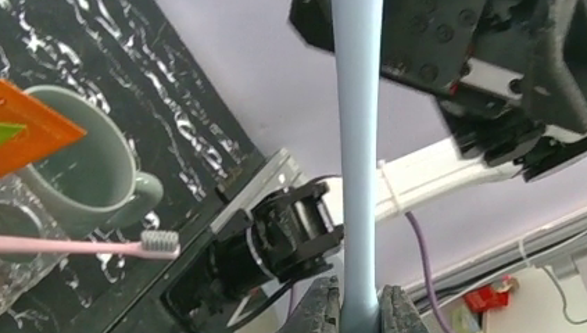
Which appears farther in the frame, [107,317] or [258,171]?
[258,171]

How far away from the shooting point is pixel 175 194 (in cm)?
65.7

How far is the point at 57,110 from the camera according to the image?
42.9 centimetres

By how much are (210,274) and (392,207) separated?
7.83 inches

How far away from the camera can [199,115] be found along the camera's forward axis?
0.772 metres

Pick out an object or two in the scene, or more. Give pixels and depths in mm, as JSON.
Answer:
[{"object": "pink toothbrush", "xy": [28, 244], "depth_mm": 343}, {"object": "orange tube", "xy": [21, 117], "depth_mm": 301}, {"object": "pale toothbrush", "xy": [360, 88], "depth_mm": 110}, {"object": "grey mug", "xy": [83, 171], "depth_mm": 453}]

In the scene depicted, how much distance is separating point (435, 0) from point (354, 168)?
0.402 feet

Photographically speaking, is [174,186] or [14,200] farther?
[174,186]

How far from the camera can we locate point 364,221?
119 mm

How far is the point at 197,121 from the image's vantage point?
761mm

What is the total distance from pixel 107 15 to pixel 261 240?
321mm

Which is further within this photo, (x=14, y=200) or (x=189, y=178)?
(x=189, y=178)

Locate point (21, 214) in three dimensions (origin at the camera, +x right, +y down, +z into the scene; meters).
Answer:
(-0.151, 0.028, 0.355)

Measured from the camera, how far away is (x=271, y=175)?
0.844m

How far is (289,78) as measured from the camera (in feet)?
2.817

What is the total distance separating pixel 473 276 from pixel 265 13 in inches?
18.72

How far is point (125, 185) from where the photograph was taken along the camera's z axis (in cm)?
43.0

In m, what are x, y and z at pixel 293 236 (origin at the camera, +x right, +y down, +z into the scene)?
(0.001, 0.066, 0.561)
